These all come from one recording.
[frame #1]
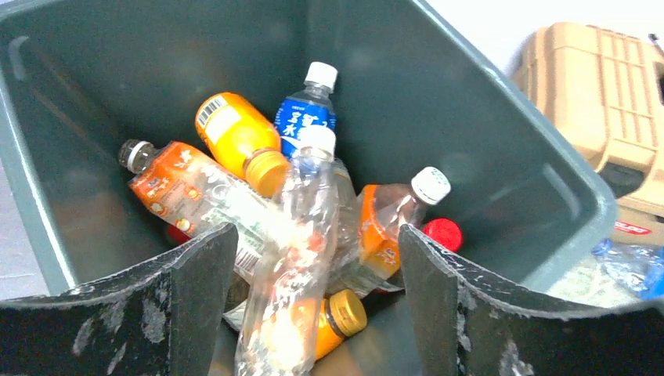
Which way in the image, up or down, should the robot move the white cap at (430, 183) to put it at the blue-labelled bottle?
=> up
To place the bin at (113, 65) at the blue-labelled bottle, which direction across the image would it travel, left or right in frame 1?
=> right
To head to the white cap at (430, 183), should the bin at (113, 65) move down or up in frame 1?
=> down
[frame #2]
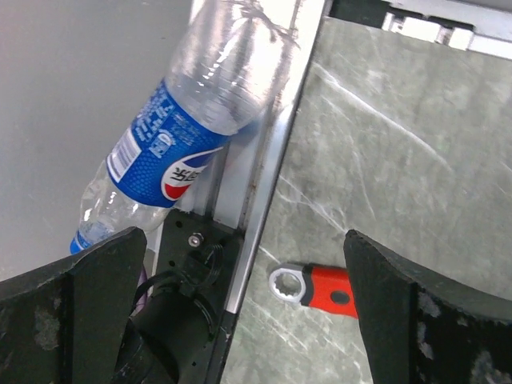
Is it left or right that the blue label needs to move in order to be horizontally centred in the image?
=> right
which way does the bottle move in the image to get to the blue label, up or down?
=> down
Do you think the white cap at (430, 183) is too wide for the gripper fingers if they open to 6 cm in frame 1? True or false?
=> False
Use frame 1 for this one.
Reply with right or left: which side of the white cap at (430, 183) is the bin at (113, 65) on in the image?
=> left
